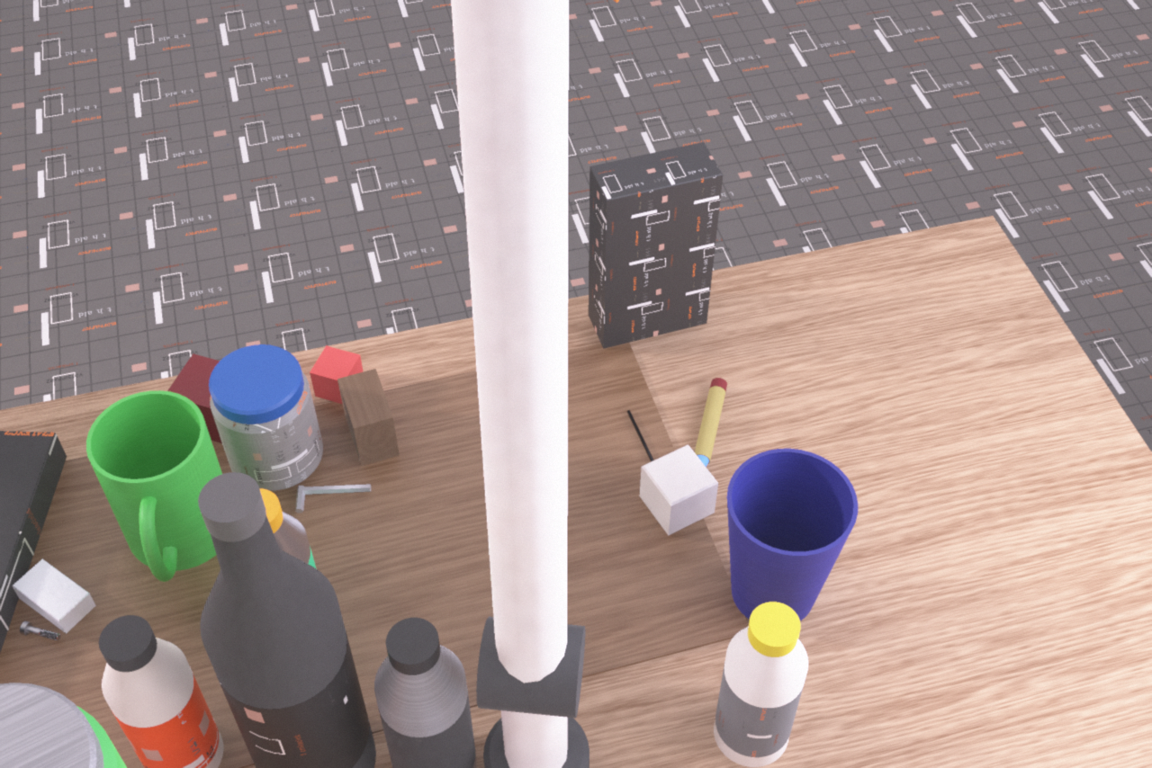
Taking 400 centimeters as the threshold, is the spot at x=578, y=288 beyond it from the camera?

No.

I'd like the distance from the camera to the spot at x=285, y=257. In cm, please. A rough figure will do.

232 centimeters.

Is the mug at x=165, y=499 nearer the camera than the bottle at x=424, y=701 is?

No.

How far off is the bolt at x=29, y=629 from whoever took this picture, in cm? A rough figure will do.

96 centimeters.

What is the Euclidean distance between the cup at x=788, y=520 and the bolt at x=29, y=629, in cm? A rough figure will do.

54 centimeters.

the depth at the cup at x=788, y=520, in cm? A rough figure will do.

97 centimeters.

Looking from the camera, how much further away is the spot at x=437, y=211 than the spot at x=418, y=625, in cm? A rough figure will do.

161 centimeters.

